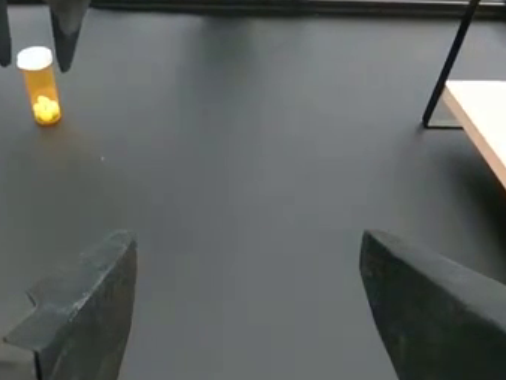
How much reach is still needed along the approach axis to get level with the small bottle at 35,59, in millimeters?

293 mm

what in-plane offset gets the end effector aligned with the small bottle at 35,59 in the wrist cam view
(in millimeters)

left by 144 mm and up by 0 mm

